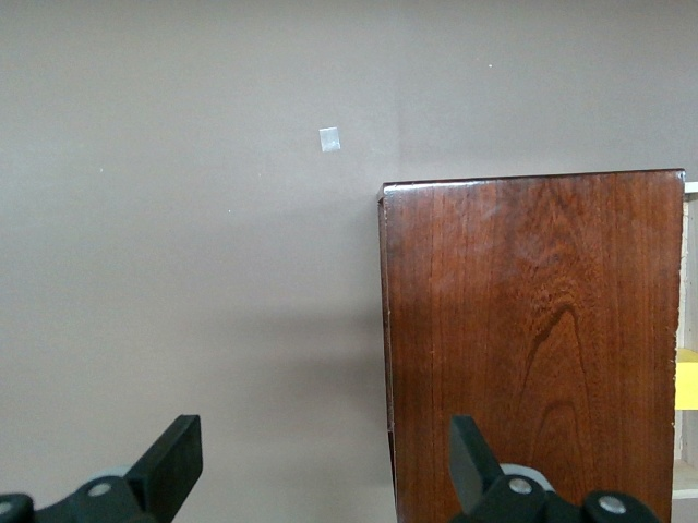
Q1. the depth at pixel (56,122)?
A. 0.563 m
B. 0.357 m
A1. A

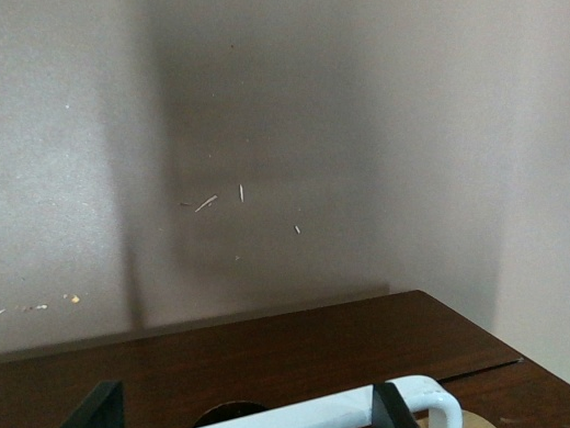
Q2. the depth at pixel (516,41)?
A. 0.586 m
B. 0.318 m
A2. B

